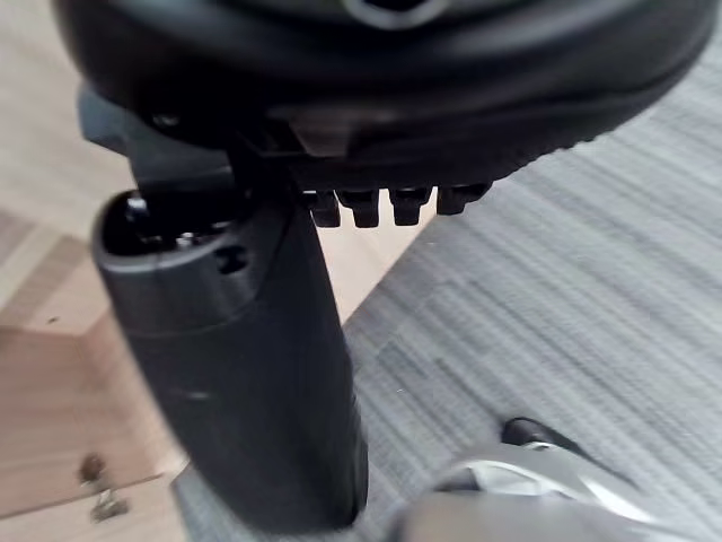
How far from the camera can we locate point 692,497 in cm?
42.6

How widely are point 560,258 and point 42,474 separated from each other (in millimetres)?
787

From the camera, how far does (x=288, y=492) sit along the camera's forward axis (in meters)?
0.067

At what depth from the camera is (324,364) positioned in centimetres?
6.6

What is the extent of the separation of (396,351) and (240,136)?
0.557 m

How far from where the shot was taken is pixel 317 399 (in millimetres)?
65

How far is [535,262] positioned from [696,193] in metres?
0.252

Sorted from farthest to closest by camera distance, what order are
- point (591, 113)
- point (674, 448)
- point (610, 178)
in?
1. point (610, 178)
2. point (674, 448)
3. point (591, 113)

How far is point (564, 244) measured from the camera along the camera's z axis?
0.545 meters

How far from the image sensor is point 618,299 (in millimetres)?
506

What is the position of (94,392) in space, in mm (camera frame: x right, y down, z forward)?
(-464, 199, 574)

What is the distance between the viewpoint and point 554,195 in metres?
0.565

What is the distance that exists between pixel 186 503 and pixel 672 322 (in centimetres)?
81.3

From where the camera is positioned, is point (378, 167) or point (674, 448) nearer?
point (378, 167)

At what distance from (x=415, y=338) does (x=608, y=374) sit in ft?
0.926

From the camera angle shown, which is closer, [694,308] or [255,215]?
[255,215]

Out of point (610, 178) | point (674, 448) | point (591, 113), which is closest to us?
point (591, 113)

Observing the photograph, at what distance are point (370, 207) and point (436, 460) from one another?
1.742 ft

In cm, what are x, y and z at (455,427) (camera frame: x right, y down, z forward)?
(13.6, 23.8, 53.2)

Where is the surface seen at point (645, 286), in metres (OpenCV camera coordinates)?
(0.409, 0.017, 0.500)

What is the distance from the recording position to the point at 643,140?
54.7 cm

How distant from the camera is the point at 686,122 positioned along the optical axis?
53.6cm
